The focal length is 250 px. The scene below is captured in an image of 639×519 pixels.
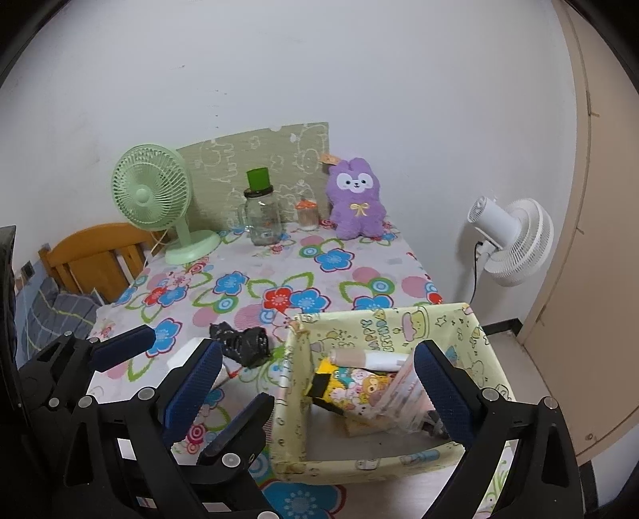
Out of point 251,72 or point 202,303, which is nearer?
point 202,303

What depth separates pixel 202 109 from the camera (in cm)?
51.5

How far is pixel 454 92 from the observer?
19.19 inches

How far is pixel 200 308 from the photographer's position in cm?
42.0

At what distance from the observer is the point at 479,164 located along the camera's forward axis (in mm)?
609

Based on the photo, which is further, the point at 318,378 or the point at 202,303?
the point at 202,303

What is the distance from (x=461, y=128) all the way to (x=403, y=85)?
22.2cm

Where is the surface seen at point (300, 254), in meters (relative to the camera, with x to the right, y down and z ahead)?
(-0.037, -0.043, 0.550)

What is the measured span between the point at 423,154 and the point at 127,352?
76.3 cm

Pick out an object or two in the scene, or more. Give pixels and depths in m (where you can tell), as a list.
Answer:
- plush [357, 199]: 0.563 m
- black bag [243, 343]: 0.301 m
- white packet [182, 355]
- yellow packet [352, 389]: 0.217 m
- box [399, 323]: 0.245 m

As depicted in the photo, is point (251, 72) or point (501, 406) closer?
point (501, 406)

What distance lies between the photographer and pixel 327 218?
0.717m

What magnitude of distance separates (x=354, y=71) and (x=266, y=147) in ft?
1.062

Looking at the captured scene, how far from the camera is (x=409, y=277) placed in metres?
0.447

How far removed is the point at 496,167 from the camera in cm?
60.7

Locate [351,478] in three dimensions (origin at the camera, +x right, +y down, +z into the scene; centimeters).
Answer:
(2.3, 14.0, 12.4)

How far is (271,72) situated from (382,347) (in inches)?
26.46

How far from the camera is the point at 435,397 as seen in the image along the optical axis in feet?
0.283
